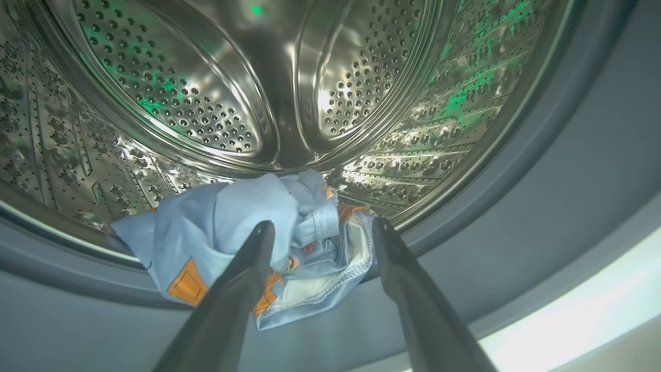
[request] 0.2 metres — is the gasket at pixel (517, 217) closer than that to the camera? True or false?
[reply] True
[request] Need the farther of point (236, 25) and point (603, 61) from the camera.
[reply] Point (236, 25)
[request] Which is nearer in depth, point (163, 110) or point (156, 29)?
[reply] Point (156, 29)
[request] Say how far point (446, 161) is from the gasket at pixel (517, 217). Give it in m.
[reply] 0.197 metres
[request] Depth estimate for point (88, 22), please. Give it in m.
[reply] 0.291 metres
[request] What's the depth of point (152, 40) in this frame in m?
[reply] 0.321 metres
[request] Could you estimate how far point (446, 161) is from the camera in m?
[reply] 0.312 metres
